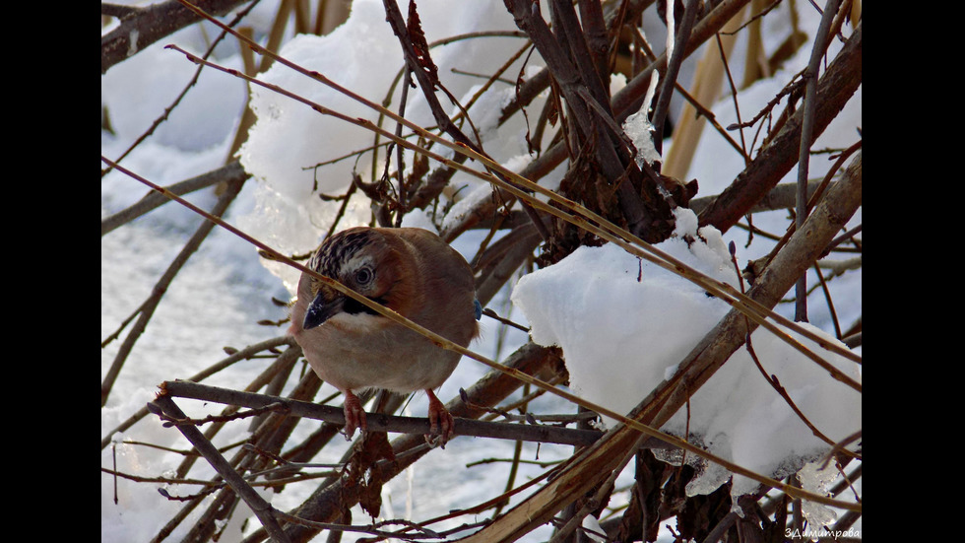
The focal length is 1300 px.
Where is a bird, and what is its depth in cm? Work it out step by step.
Position in the image: (375, 335)
Opposite edges: (365, 430), (383, 229)
Size in the image = √((383 − 365)² + (430 − 229)²) = 202 px
Actual size ≈ 17.5 cm
Depth = focal length × actual size / size in the image = 1300 × 17.5 / 202 = 112.6 cm
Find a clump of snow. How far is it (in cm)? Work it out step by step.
Position in the image: (657, 334)
Opposite edges: (536, 272), (840, 438)
Size in the image = √((840 − 536)² + (438 − 272)²) = 346 px
Actual size ≈ 24.2 cm
Depth = focal length × actual size / size in the image = 1300 × 24.2 / 346 = 90.9 cm
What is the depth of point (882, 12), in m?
0.826
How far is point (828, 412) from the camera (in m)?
0.878
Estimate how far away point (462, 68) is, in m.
1.315
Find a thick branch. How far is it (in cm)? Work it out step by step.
Position in the image: (789, 141)
Opposite edges: (716, 226), (860, 23)
Size in the image = √((860 − 716)² + (226 − 23)²) = 249 px
Actual size ≈ 19.5 cm
Depth = focal length × actual size / size in the image = 1300 × 19.5 / 249 = 101.8 cm
